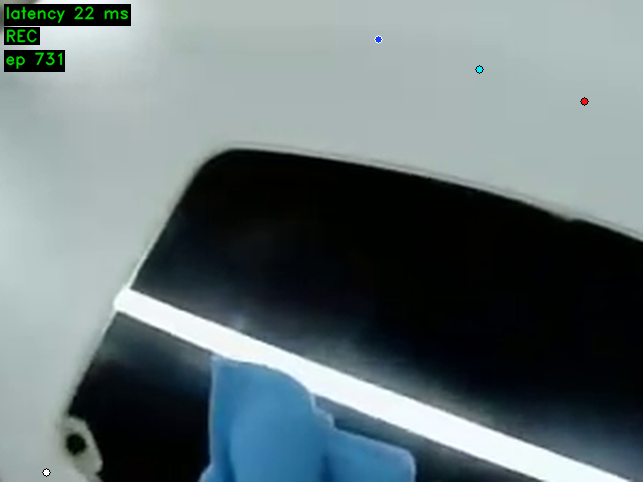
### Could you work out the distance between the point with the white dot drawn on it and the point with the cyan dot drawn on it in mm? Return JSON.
{"result_mm": 281}

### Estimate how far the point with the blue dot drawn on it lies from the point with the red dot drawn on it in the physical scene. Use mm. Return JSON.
{"result_mm": 120}

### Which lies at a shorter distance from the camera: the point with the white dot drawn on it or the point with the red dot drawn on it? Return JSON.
{"result": "point with the white dot drawn on it"}

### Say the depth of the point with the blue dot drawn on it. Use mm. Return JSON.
{"result_mm": 251}

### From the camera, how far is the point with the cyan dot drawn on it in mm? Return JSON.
{"result_mm": 222}

